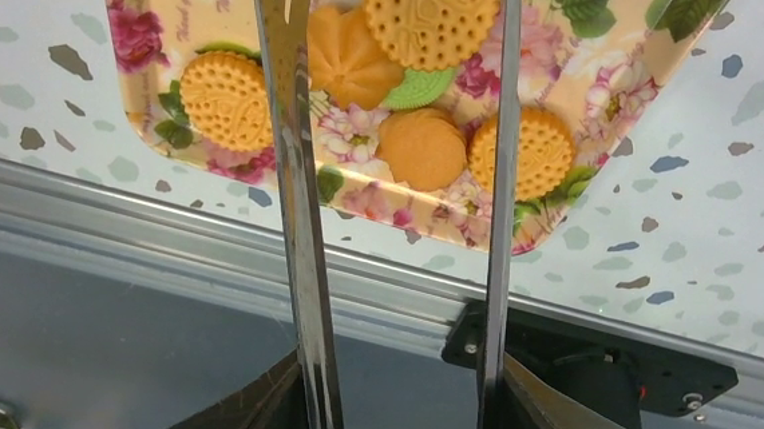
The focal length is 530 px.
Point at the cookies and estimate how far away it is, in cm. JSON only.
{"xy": [432, 8], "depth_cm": 18.2}
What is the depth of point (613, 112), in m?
0.22
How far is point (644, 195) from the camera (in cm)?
26.3
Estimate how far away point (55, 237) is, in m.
0.35
